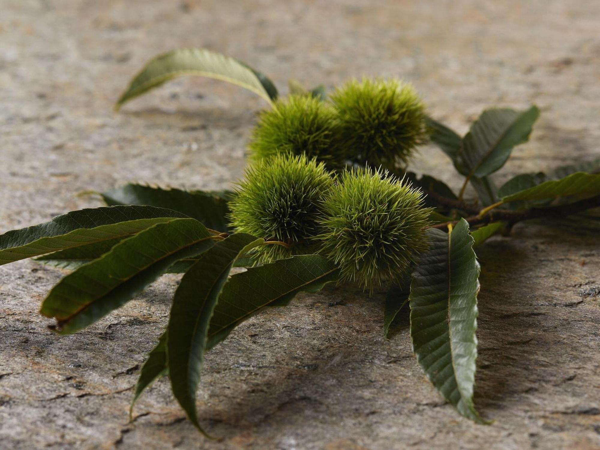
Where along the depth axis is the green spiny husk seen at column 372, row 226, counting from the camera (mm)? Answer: Roughly 506 mm.
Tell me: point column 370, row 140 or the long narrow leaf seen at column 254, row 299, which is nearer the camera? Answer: The long narrow leaf seen at column 254, row 299.
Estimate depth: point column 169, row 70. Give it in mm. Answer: Roughly 744 mm.
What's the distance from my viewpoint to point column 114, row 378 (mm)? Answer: Roughly 508 mm.
